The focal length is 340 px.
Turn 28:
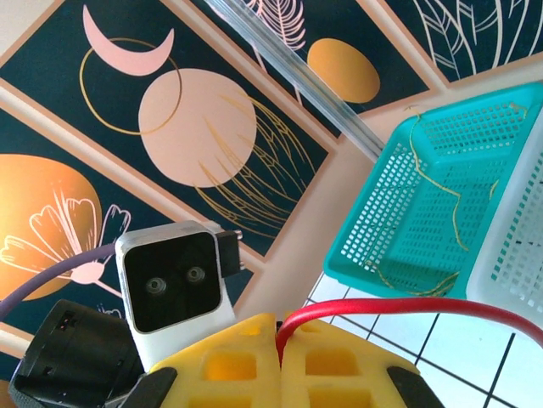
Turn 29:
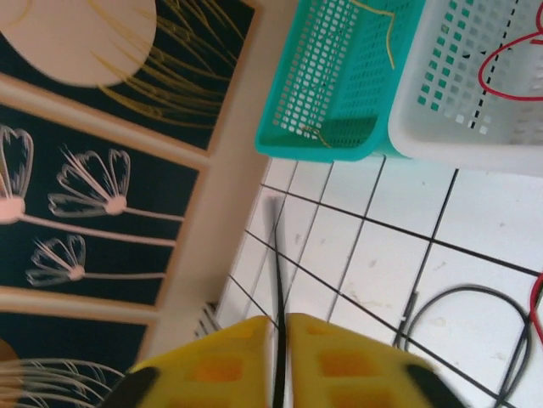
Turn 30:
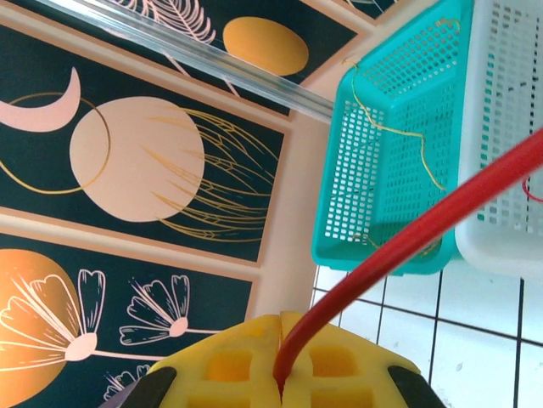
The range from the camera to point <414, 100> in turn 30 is 0.572 m.
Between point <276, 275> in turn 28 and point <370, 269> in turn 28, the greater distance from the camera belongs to point <276, 275> in turn 28.
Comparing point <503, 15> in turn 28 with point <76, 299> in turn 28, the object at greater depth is point <76, 299> in turn 28.
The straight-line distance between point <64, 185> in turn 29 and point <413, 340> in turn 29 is 0.604 m.
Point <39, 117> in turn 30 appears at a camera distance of 0.594 m.
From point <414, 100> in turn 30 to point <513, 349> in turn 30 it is 0.400 m.
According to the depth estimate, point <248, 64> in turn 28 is 0.752 m from the camera.
